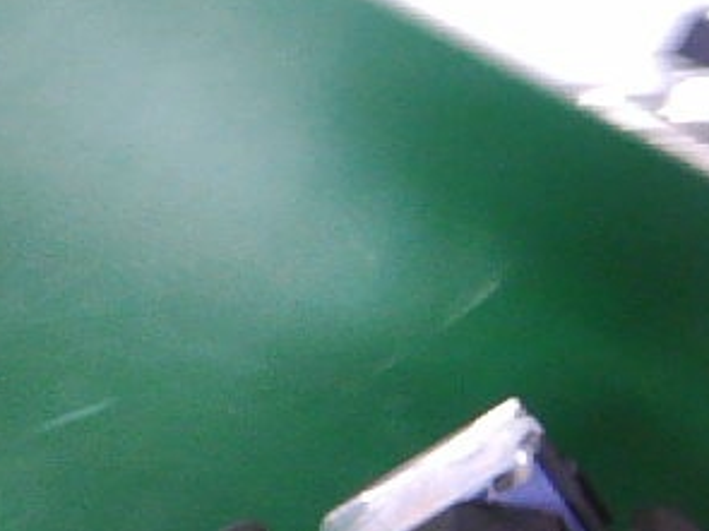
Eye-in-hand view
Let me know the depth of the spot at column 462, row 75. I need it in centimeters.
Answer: 19.5 cm
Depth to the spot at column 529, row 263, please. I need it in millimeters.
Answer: 199 mm
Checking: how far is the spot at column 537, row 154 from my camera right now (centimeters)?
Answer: 19.6 cm
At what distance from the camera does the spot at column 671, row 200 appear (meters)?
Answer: 0.195 m
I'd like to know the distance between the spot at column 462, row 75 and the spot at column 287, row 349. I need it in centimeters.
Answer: 5.5 cm
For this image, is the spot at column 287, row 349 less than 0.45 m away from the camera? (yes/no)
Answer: yes
